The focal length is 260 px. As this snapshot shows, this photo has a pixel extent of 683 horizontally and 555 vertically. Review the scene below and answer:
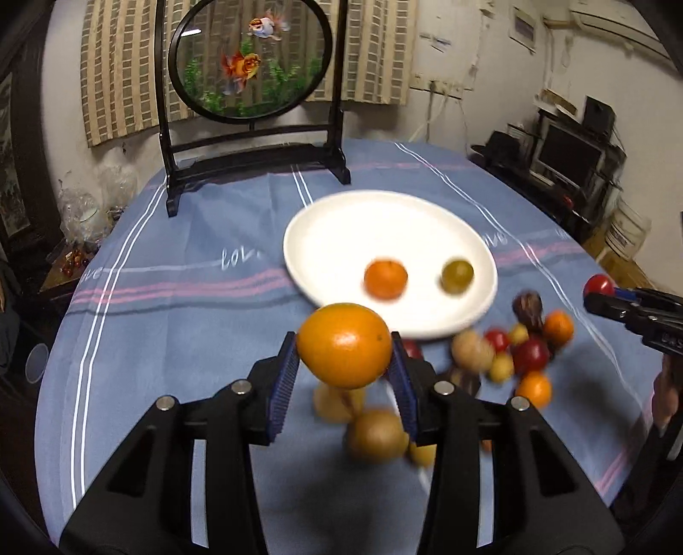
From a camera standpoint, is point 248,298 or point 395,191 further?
point 395,191

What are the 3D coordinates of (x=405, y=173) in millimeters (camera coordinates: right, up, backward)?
(136, 206, -524)

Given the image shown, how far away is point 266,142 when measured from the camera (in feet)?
3.325

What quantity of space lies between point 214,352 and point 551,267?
47.7 centimetres

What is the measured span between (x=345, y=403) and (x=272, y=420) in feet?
0.367

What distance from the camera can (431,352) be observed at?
0.750 feet

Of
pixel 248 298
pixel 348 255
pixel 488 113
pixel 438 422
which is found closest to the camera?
pixel 438 422

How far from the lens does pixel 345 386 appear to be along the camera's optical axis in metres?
0.102

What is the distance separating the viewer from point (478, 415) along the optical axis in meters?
0.063

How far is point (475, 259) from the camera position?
0.308 metres

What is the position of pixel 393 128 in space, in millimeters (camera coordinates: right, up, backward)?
(250, 684, -1120)

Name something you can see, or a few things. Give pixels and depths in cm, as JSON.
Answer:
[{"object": "white oval plate", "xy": [332, 238], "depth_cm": 33.7}, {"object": "blue-clothed worktop", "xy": [170, 299], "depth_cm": 24.4}, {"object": "round orange citrus fruit", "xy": [343, 343], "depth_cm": 10.0}]

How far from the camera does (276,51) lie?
1.104 feet

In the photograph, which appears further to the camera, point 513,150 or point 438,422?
point 513,150

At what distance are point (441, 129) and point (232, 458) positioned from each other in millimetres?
1470

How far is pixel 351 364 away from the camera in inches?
3.87

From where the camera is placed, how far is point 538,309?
0.247 meters

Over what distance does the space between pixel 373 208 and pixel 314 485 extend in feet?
1.154
